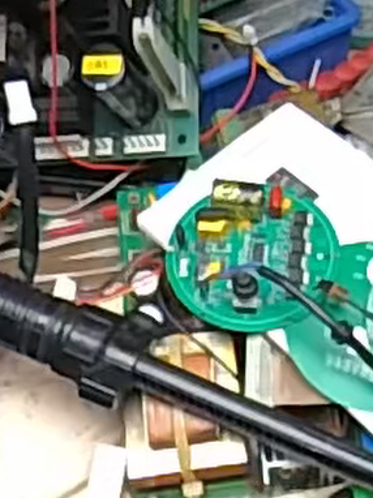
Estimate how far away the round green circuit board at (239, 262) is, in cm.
38.8
